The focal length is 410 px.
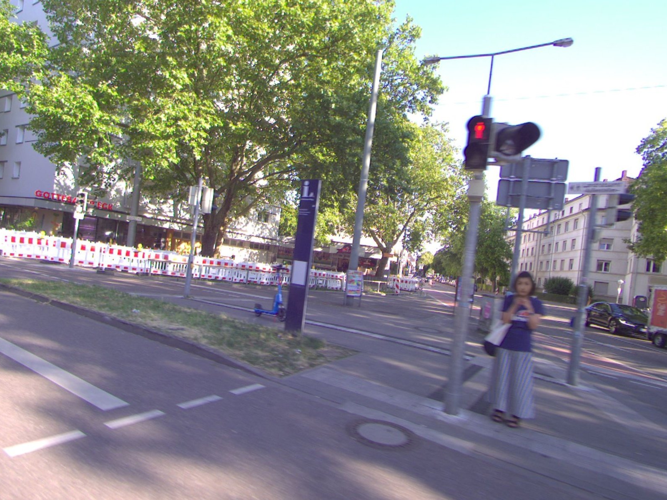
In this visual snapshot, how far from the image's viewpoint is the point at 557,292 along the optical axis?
195 ft

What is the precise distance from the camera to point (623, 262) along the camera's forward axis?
5905 centimetres

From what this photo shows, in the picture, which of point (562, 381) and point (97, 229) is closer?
point (562, 381)

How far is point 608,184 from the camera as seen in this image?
22.8ft

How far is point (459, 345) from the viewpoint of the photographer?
4686mm

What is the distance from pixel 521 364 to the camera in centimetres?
453

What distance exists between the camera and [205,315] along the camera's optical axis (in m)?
9.25

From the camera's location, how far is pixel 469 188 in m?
4.69

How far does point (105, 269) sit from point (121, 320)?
1132cm

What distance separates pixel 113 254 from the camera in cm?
1832

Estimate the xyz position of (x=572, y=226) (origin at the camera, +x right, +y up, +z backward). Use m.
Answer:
(37.31, 3.45, -66.95)

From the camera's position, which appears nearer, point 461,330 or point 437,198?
point 461,330

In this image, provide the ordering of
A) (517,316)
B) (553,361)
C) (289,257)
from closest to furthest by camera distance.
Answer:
(517,316)
(553,361)
(289,257)

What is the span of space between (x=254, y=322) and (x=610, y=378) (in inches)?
291

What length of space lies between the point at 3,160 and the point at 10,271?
26110 millimetres

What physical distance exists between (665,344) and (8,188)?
43.3 metres

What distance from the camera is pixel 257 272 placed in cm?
2151

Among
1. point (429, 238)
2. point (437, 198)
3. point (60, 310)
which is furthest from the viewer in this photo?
point (429, 238)

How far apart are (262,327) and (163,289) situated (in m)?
7.85

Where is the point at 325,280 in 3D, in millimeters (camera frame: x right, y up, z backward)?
(-548, -1815, -25484)

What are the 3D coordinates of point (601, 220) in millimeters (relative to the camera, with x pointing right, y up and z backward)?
(37980, 4026, -60844)

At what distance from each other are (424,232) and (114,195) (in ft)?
112

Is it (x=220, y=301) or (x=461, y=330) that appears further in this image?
(x=220, y=301)
